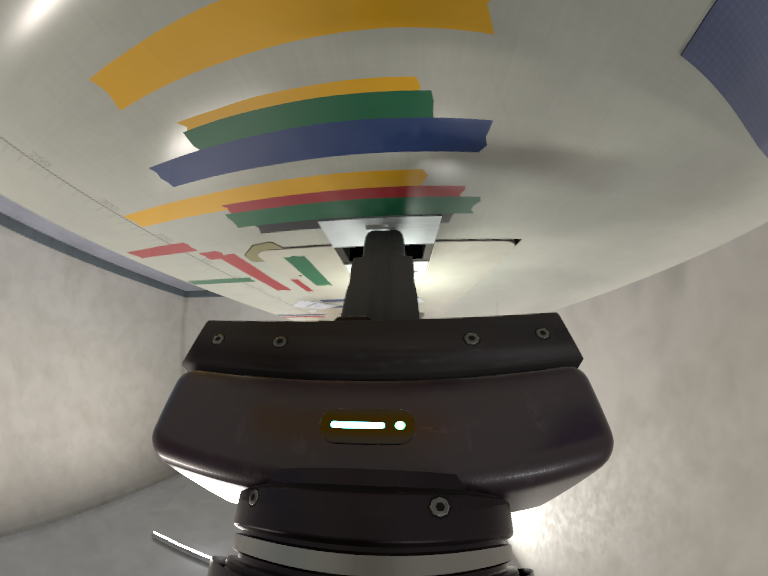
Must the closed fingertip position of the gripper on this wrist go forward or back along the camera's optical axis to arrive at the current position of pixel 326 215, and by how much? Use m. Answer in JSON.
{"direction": "back", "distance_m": 0.023}

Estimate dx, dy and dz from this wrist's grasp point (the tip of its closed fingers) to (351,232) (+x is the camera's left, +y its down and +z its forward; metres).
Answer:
(0.019, -0.007, -0.004)

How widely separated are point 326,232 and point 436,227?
0.061m

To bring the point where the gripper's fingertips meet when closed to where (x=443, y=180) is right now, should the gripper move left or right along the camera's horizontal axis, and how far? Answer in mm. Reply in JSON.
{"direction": "right", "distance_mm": 24}

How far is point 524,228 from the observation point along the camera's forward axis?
155 mm

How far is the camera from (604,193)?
0.356ft

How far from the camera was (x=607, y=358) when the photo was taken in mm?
785

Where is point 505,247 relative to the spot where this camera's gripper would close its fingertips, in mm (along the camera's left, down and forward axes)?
(-82, -4, 21)

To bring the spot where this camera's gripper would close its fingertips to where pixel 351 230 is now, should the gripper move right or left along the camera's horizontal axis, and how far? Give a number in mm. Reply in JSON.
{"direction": "left", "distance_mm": 18}

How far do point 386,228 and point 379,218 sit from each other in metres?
0.013

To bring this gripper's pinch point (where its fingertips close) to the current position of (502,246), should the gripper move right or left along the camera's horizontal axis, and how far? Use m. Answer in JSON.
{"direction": "right", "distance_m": 0.079}

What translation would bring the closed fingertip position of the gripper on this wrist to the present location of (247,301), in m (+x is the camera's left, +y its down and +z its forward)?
(0.185, 0.042, 0.200)

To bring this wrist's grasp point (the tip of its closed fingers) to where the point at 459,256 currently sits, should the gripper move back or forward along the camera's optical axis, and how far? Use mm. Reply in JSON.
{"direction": "forward", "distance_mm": 40}

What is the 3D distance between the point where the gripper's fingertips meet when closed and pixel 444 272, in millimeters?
96

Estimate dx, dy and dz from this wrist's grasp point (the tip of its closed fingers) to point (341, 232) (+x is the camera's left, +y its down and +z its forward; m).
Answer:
(0.024, -0.007, -0.004)

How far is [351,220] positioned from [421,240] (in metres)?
0.049

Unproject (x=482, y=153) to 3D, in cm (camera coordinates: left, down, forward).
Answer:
(-3.5, -4.8, 9.3)

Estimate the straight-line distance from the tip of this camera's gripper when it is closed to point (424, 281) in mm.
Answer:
117

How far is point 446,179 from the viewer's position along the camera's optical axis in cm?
11.0

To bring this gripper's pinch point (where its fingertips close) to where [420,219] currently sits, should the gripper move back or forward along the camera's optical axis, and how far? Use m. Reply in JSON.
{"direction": "back", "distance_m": 0.018}
